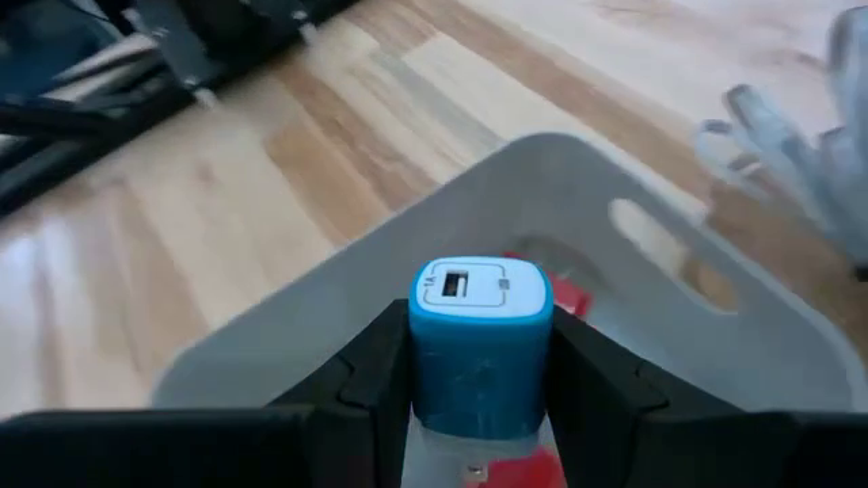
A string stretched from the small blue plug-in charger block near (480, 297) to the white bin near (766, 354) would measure 121 millimetres.
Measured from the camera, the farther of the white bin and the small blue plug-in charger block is the white bin.
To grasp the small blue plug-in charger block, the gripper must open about 25 millimetres.
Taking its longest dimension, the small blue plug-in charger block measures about 37 millimetres.
